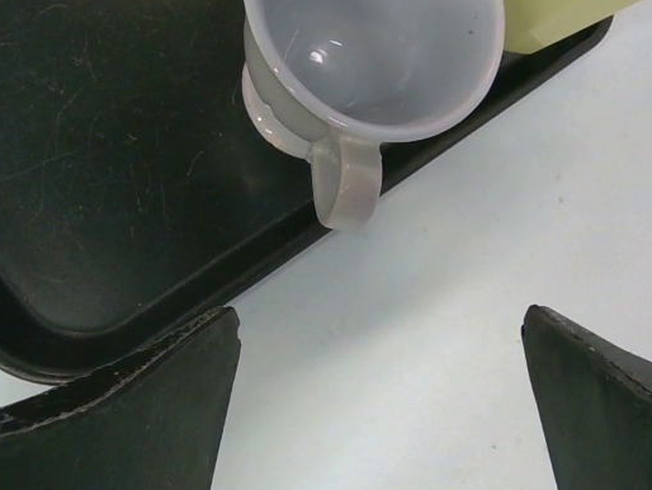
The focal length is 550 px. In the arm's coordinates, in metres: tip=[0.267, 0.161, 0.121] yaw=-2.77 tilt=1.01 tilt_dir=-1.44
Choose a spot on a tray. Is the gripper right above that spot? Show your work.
Tray: pixel (70, 183)
Going straight down, the gripper lands at: (297, 309)
Gap right in the picture: about -0.094 m
Gap up in the picture: about 0.052 m
Picture right, in the arm's axes = (cos(yaw), sin(yaw)) = (cos(-2.77), sin(-2.77)) = (-0.932, -0.363)
Picture up, in the arm's axes = (-sin(yaw), cos(yaw)) = (0.363, -0.932)
Move = gap right * picture right + gap up * picture up = -0.094 * (-0.932, -0.363) + 0.052 * (0.363, -0.932) = (0.106, -0.014) m
Target = tip + move = (0.267, 0.161) + (0.106, -0.014) = (0.373, 0.147) m
Length of the move = sqrt(0.106^2 + (-0.014)^2) = 0.107 m
Lined up (within 0.02 m)? 0.107 >= 0.02, so no
